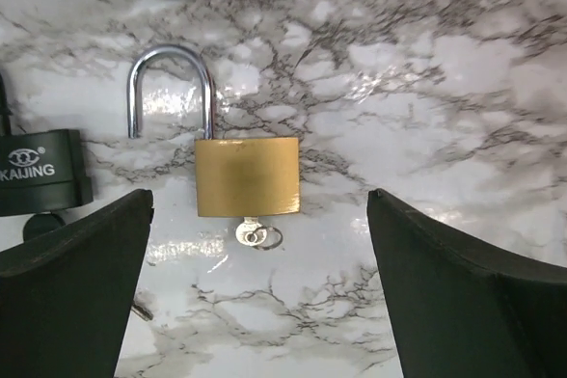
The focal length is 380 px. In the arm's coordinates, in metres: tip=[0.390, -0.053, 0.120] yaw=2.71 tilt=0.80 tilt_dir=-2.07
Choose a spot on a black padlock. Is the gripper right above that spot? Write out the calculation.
Black padlock: at (36, 171)
Spot straight below the gripper: (255, 169)
Gap right in the picture ≈ -0.131 m
Gap up in the picture ≈ 0.002 m
Picture right, in the arm's axes = (cos(yaw), sin(yaw)) = (cos(2.71), sin(2.71)) = (-0.908, 0.418)
Picture up, in the arm's axes = (-sin(yaw), cos(yaw)) = (-0.418, -0.908)
Move = gap right × picture right + gap up × picture up = -0.131 × (-0.908, 0.418) + 0.002 × (-0.418, -0.908) = (0.118, -0.057) m
Goal = tip + move = (0.390, -0.053) + (0.118, -0.057) = (0.508, -0.110) m
Length of the move = √(0.118² + (-0.057)²) = 0.131 m
Lined up (within 0.02 m)? 0.131 ≥ 0.02, so no
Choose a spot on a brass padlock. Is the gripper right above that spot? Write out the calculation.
Brass padlock: at (246, 175)
Spot straight below the gripper: (255, 169)
Gap right in the picture ≈ -0.006 m
Gap up in the picture ≈ -0.004 m
Picture right, in the arm's axes = (cos(yaw), sin(yaw)) = (cos(2.71), sin(2.71)) = (-0.908, 0.418)
Picture up, in the arm's axes = (-sin(yaw), cos(yaw)) = (-0.418, -0.908)
Move = gap right × picture right + gap up × picture up = -0.006 × (-0.908, 0.418) + (-0.004) × (-0.418, -0.908) = (0.007, 0.001) m
Goal = tip + move = (0.390, -0.053) + (0.007, 0.001) = (0.397, -0.052) m
Length of the move = √(0.007² + 0.001²) = 0.007 m
Lined up (within 0.02 m)? 0.007 < 0.02, so yes
